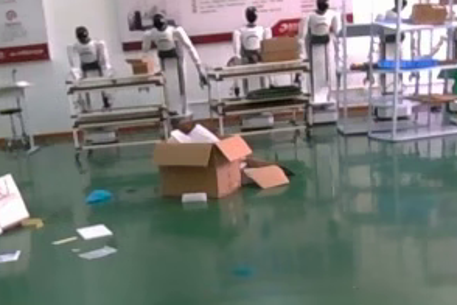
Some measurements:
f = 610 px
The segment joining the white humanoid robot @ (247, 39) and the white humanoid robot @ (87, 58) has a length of 177.6 cm.
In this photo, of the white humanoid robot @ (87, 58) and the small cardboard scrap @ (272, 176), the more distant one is the white humanoid robot.
